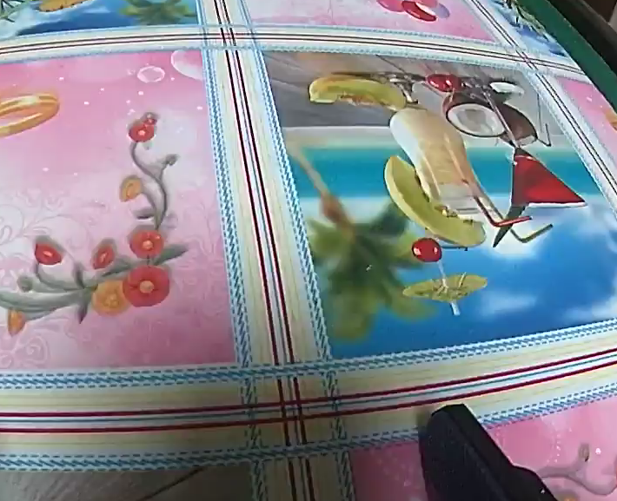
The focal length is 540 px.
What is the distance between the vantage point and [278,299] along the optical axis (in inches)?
5.28

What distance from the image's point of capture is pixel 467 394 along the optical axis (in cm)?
12.7

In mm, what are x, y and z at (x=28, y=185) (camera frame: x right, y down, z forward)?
(-82, -20, 142)

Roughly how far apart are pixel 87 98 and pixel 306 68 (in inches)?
3.24

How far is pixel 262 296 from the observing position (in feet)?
0.440

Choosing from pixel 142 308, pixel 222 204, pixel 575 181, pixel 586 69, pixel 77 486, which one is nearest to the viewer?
pixel 77 486

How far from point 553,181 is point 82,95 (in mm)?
173

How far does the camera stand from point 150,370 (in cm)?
11.7

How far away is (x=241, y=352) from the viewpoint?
12.4cm

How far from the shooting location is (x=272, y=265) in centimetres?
14.0

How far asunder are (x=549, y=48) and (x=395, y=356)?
215 mm

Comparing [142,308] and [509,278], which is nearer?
[142,308]

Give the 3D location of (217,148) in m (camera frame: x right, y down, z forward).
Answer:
(-0.028, -0.032, 0.163)

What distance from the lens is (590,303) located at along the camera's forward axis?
15.3 cm

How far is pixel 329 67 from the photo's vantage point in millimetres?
200

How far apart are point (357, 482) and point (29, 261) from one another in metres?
0.099

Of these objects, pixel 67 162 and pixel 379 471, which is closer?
pixel 379 471

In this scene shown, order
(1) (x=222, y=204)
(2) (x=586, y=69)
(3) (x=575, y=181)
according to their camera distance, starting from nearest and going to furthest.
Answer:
(1) (x=222, y=204) < (3) (x=575, y=181) < (2) (x=586, y=69)

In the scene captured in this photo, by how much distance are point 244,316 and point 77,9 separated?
168 millimetres

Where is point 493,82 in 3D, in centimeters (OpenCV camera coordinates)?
(8.4, -7.3, 21.8)

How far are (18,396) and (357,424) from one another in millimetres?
78

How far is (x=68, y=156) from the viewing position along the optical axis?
5.95 inches

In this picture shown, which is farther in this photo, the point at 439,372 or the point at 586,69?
the point at 586,69
